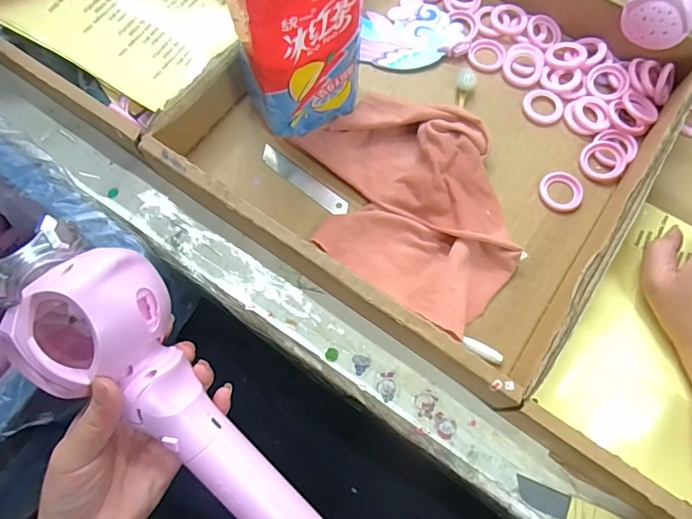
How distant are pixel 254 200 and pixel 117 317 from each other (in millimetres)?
173

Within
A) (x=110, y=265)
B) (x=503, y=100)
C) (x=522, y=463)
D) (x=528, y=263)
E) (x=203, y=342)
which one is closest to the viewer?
(x=110, y=265)

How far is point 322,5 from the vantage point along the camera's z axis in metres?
0.314

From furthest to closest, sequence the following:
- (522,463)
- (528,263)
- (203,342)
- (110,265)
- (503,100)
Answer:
(203,342), (503,100), (528,263), (522,463), (110,265)

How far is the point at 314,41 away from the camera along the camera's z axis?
339 mm

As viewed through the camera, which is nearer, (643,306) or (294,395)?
(643,306)

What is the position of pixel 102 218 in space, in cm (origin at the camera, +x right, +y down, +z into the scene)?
(-19.3, -3.3, 38.1)

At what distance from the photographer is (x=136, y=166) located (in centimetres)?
43.1

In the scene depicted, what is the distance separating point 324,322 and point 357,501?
19.1cm

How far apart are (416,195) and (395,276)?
0.072m

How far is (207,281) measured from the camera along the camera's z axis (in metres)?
0.398

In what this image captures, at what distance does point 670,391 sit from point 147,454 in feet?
1.241

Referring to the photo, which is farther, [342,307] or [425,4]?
[425,4]

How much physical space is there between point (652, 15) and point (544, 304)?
0.253 metres

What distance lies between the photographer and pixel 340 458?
47.2cm

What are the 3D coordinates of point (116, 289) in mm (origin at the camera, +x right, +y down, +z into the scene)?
(-129, 17, 270)

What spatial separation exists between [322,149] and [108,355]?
248mm

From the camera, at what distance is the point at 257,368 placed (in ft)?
1.690

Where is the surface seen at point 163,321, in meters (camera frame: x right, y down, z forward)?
(-0.118, 0.040, 0.309)

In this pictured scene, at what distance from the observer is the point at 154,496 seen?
303 millimetres

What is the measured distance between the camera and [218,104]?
429 mm

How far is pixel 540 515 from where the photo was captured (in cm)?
34.3

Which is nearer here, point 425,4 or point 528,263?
point 528,263
